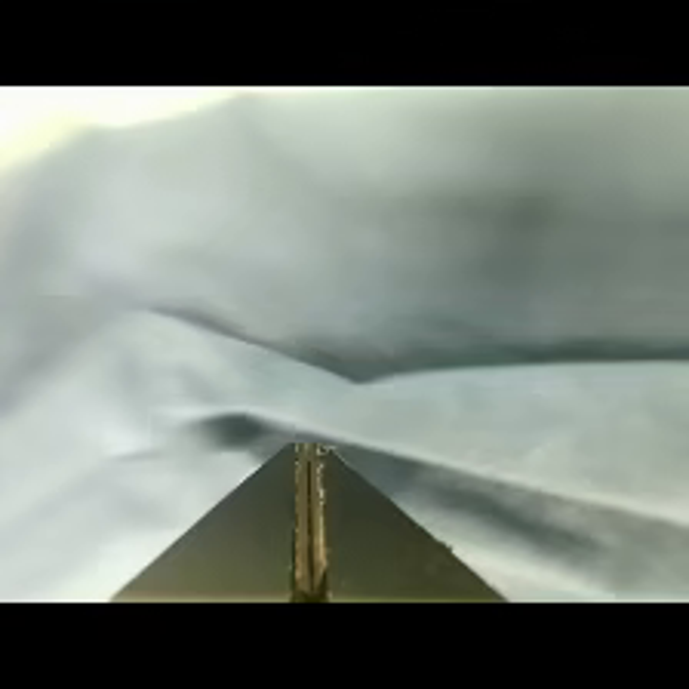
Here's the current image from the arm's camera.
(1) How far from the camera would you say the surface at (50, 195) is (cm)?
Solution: It's roughly 19.7 cm from the lens.
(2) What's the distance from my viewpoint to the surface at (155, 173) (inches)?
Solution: I'd say 8.2 in.
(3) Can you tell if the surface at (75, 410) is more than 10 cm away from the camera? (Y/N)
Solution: Y
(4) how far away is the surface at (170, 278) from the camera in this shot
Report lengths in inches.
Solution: Depth: 8.2 in.
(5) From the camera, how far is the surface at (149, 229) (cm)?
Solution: 20.9 cm, roughly.
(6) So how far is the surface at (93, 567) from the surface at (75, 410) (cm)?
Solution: Best guess: 5.0 cm.
